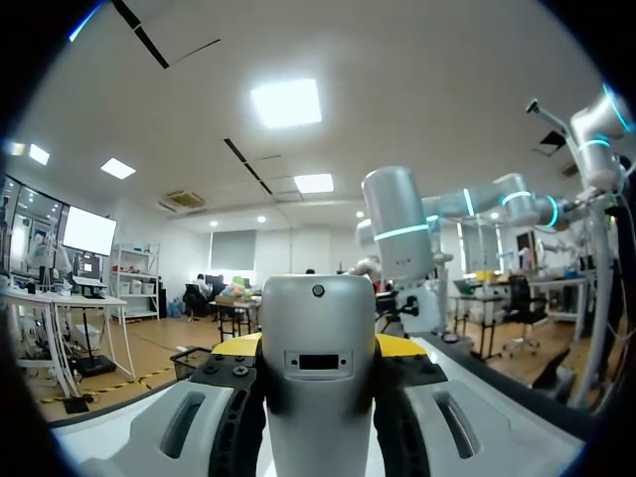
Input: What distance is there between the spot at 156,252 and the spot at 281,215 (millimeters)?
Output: roughly 3191 millimeters
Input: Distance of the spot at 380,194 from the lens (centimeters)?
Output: roughly 32.7 centimeters
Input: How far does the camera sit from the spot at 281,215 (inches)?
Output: roughly 183.3 inches
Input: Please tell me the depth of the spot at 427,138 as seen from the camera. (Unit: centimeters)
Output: roughly 219.0 centimeters
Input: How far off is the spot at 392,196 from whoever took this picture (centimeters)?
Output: roughly 31.6 centimeters
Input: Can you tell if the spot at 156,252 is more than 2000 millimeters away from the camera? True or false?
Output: true
